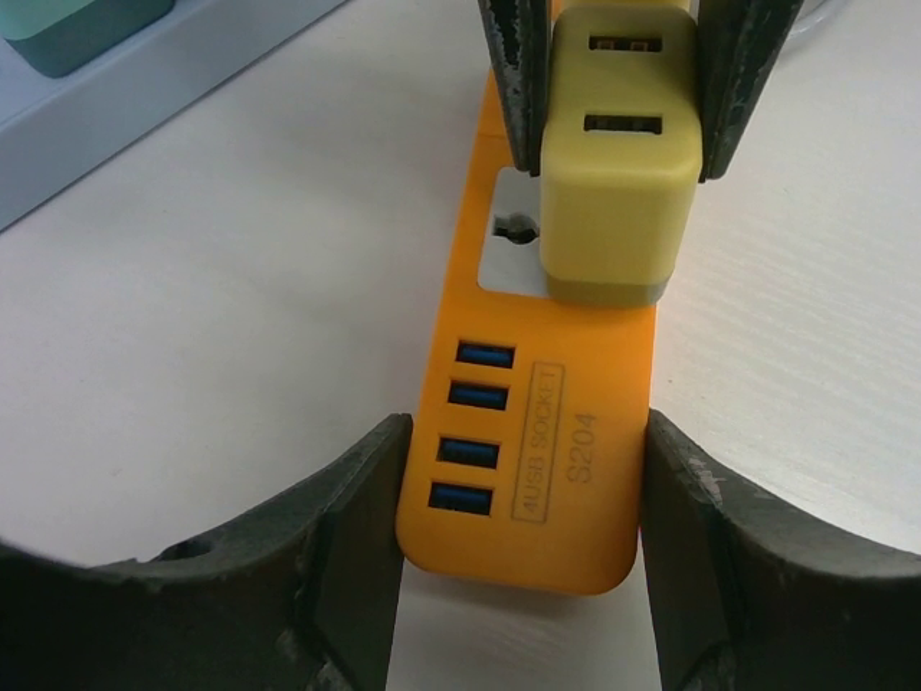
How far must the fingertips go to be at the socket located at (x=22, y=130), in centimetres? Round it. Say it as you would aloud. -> fifteen centimetres
